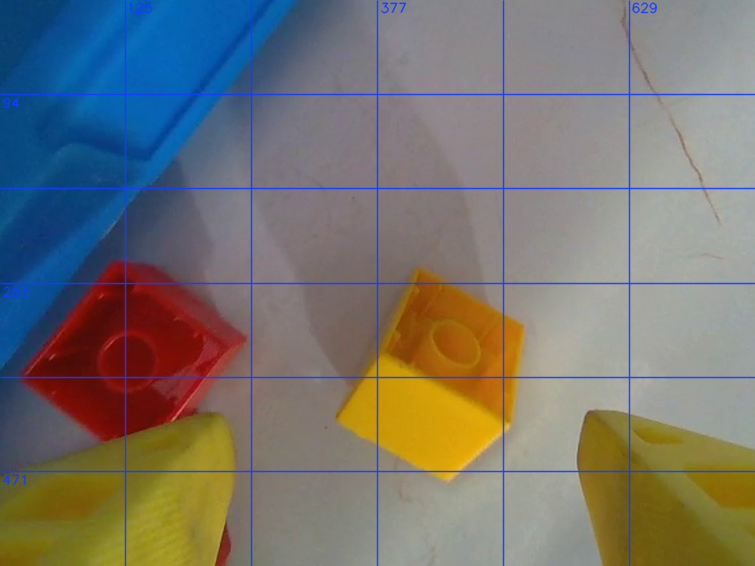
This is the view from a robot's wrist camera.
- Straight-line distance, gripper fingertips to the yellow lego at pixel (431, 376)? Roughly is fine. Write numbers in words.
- Two centimetres.
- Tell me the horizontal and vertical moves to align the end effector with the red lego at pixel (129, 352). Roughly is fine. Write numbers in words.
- Six centimetres to the left, then zero centimetres up.
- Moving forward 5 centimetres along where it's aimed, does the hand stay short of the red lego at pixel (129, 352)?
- No.
